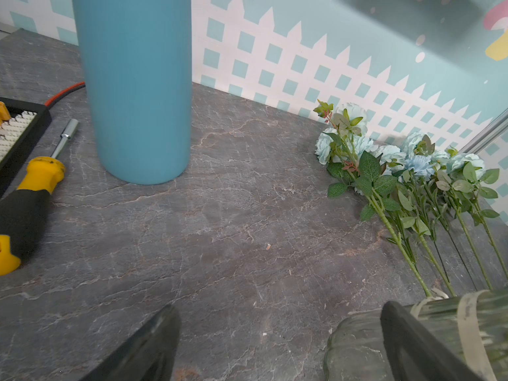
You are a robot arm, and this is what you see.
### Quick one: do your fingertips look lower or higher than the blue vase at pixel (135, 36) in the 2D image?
lower

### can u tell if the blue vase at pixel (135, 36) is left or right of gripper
left

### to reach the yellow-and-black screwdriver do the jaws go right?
no

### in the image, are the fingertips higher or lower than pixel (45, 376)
higher

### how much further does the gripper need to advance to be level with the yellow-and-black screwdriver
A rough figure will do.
~9 centimeters

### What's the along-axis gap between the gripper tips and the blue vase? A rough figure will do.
~13 centimeters

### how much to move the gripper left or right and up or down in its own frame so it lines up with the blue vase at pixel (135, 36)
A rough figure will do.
left by 11 centimeters; up by 11 centimeters

